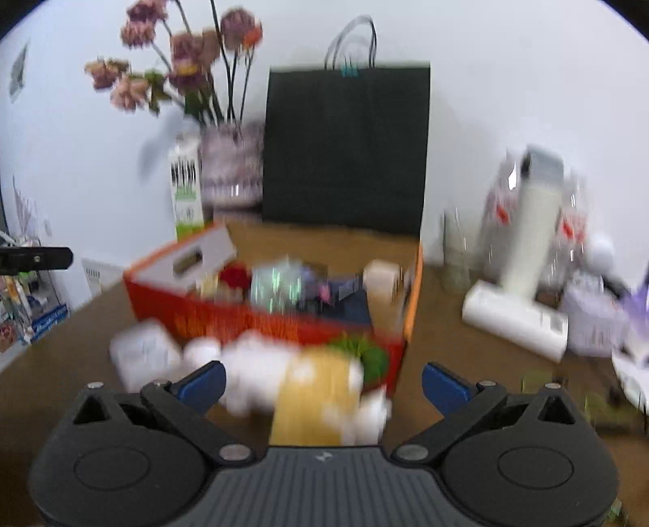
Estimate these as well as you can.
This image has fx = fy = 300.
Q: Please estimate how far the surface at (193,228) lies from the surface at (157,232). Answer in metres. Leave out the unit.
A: 0.274
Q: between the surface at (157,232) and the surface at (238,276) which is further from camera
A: surface at (157,232)
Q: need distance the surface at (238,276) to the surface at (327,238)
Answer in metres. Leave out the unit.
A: 0.146
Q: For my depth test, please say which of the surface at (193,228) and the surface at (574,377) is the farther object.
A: surface at (193,228)
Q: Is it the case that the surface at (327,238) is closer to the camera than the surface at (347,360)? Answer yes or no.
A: no
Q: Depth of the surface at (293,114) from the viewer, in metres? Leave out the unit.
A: 0.399
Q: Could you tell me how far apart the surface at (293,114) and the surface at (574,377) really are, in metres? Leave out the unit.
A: 0.529
